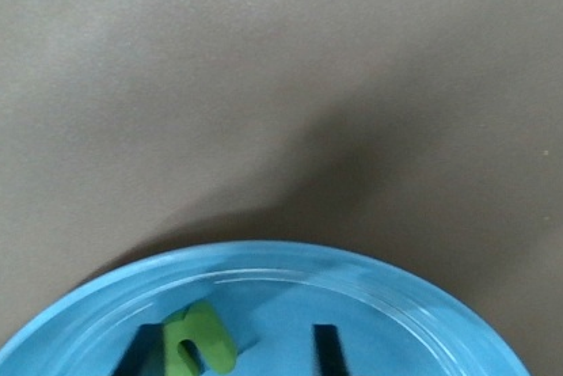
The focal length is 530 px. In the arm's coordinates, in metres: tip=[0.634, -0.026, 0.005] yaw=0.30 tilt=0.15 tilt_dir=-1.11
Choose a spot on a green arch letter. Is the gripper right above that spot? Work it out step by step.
Green arch letter: pixel (213, 344)
Going straight down, the gripper lands at: (237, 340)
Offset right in the picture ~ -0.008 m
Offset up in the picture ~ 0.000 m
Picture right, in the arm's axes = (cos(yaw), sin(yaw)) = (cos(0.30), sin(0.30)) = (0.955, 0.296)
Picture up, in the arm's axes = (-sin(yaw), cos(yaw)) = (-0.296, 0.955)
Move = offset right * picture right + offset up * picture up = -0.008 * (0.955, 0.296) + 0.000 * (-0.296, 0.955) = (-0.008, -0.002) m
Target = tip + move = (0.634, -0.026) + (-0.008, -0.002) = (0.626, -0.028) m
Distance to move = sqrt((-0.008)**2 + (-0.002)**2) = 0.008 m
Lined up (within 0.02 m)? 0.008 < 0.02, so yes
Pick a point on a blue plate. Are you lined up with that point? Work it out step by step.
Blue plate: pixel (442, 337)
Going straight down, the gripper lands at: (237, 340)
Offset right in the picture ~ 0.064 m
Offset up in the picture ~ 0.002 m
Picture right, in the arm's axes = (cos(yaw), sin(yaw)) = (cos(0.30), sin(0.30)) = (0.955, 0.296)
Picture up, in the arm's axes = (-sin(yaw), cos(yaw)) = (-0.296, 0.955)
Move = offset right * picture right + offset up * picture up = 0.064 * (0.955, 0.296) + 0.002 * (-0.296, 0.955) = (0.061, 0.021) m
Target = tip + move = (0.634, -0.026) + (0.061, 0.021) = (0.695, -0.005) m
Distance to move = sqrt(0.061**2 + 0.021**2) = 0.065 m
Lined up (within 0.02 m)? 0.065 >= 0.02, so no
